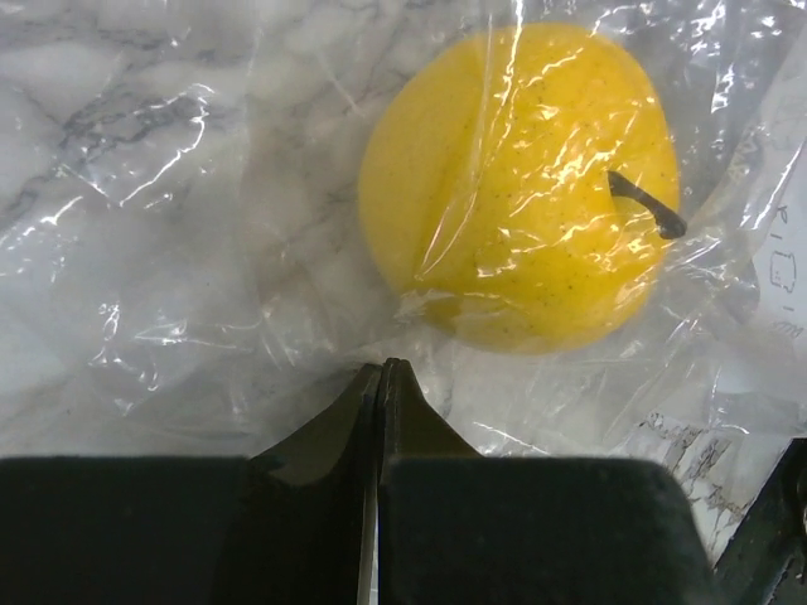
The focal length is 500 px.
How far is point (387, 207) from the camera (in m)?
0.135
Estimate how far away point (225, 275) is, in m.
0.128
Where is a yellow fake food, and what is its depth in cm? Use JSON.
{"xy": [520, 179], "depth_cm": 12.0}
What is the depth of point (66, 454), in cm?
11.0
